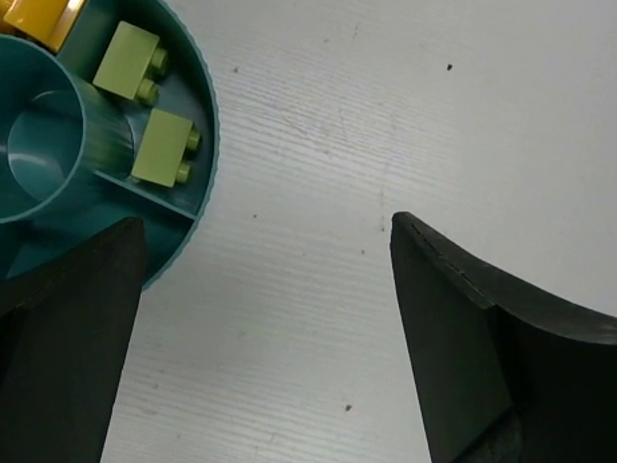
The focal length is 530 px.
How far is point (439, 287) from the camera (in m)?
0.101
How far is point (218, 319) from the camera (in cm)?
29.3
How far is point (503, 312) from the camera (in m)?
0.077
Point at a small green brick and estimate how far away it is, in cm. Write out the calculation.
Location: (137, 59)
Edge pixels: (122, 96), (149, 32)
Size in pixels = sqrt((149 - 122)^2 + (96 - 32)^2) = 69 px
Physical size: about 3.2 cm
Distance from the camera = focal length * physical size / size in pixels = 530 * 3.2 / 69 = 24.6 cm
